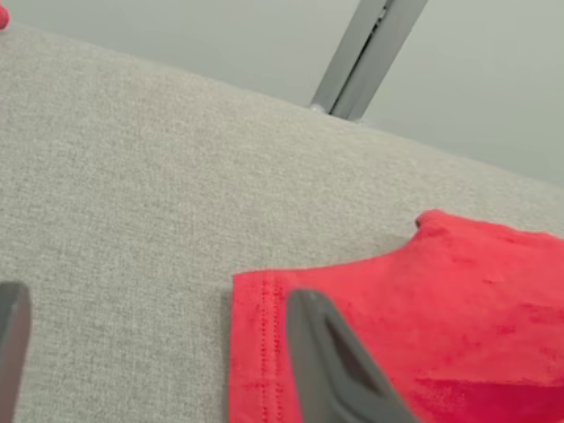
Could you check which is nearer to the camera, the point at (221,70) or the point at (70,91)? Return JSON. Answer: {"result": "point at (70,91)"}
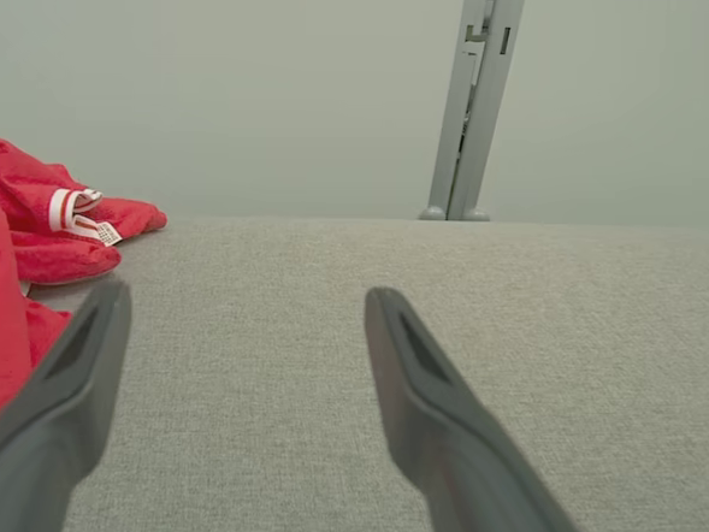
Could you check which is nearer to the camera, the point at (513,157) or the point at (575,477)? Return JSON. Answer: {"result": "point at (575,477)"}
